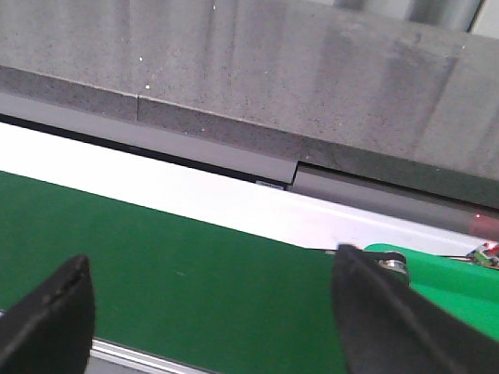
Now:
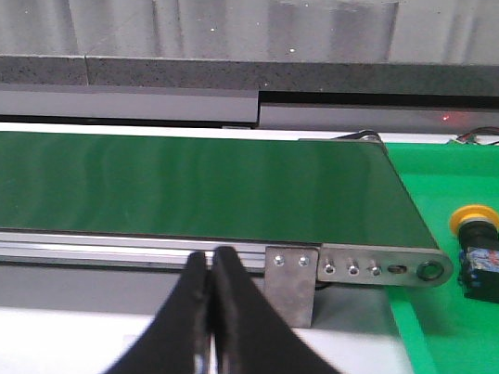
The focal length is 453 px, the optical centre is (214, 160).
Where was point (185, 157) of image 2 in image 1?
[215, 253]
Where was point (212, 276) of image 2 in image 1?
on the gripper
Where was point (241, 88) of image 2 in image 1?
[282, 155]
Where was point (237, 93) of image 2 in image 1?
[277, 156]
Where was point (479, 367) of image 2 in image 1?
out of view
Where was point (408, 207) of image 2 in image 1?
hidden
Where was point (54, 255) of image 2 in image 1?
hidden
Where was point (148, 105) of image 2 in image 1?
[190, 147]
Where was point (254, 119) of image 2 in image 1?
[289, 180]
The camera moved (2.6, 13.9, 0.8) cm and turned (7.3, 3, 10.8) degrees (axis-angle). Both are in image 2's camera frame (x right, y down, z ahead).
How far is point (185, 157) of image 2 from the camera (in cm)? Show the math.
Match in image 1: (215, 253)
Lens distortion: small
Corrected for the turn = (215, 253) rotated by (-7.3, -3, -10.8) degrees = (215, 315)
Disparity in y = 315 - 157 = 158 px
Pixels from centre = 315 - 160 = 155 px
Depth = (focal length * move down - pixels from centre * move ahead) / disparity = (453 * 13.9 - 155 * 0.8) / 158 = (6296.7 - 124) / 158 = 6172.7 / 158 = 39.1 cm
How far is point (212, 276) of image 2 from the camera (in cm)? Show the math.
Match in image 1: it moves with the camera, so can't triangulate
Depth: about 9.8 cm
